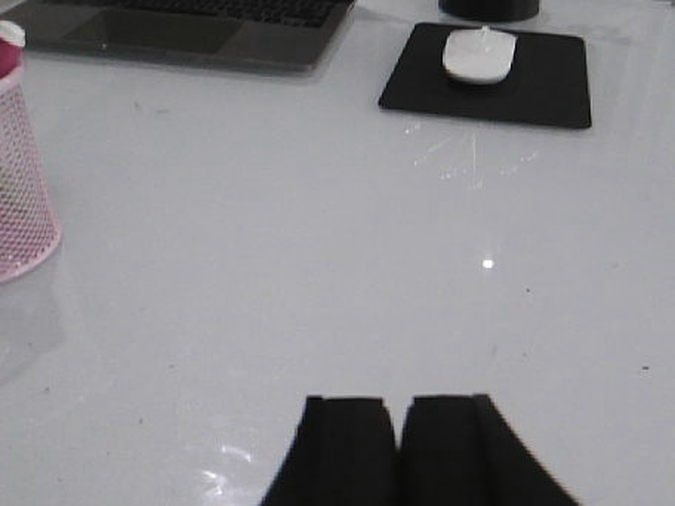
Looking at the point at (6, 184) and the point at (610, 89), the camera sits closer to the point at (6, 184).
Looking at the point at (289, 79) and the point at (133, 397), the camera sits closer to the point at (133, 397).
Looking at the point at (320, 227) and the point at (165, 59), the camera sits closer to the point at (320, 227).
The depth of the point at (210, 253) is 41.2 cm.
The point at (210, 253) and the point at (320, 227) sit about 6.6 cm from each other.
